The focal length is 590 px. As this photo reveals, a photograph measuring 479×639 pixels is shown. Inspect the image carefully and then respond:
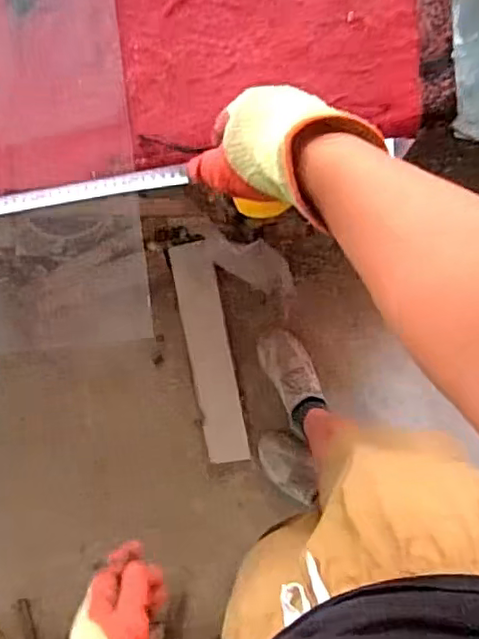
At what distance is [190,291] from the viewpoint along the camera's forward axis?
1429 mm

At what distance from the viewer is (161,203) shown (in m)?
1.362

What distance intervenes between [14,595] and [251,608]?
3.696 ft

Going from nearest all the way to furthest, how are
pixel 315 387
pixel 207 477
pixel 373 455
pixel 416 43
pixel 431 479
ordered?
pixel 416 43 → pixel 431 479 → pixel 373 455 → pixel 315 387 → pixel 207 477

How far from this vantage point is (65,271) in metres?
1.478

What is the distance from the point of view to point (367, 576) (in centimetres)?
56.6

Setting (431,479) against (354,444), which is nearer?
(431,479)

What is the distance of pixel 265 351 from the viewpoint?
1338mm

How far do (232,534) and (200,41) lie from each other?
1.177 m

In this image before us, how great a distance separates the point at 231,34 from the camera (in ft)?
1.920

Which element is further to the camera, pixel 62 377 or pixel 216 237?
pixel 62 377

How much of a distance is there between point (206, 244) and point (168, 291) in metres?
0.157

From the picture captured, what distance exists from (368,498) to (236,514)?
0.841m

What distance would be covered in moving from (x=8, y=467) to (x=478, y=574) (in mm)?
1402

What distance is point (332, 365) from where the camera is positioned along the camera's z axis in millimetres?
1376

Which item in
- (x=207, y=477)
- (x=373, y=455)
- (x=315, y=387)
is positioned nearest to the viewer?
(x=373, y=455)

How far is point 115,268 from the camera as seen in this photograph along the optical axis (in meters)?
1.478

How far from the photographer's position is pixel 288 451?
1369 millimetres

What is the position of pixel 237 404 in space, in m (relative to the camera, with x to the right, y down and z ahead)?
(-0.006, 0.208, 1.424)

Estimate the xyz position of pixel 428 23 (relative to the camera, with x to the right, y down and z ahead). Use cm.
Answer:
(16.9, -26.6, 56.5)

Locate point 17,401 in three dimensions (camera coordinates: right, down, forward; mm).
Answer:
(-625, 231, 1601)

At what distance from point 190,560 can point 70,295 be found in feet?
2.489

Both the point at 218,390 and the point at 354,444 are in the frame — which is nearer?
the point at 354,444
